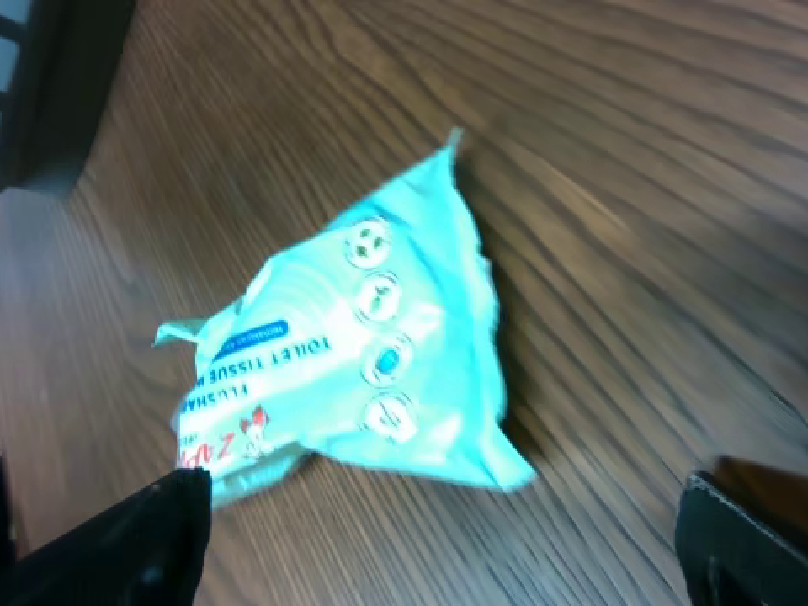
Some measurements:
How much does the wrist need to advance for the fingertips to be even with the packet? Use cm. A rough figure will do.
The remaining forward travel before the fingers are even with the packet is 4 cm.
Left or right: where is the packet relative to the jaws?
To grasp the packet, the jaws have to slide left.
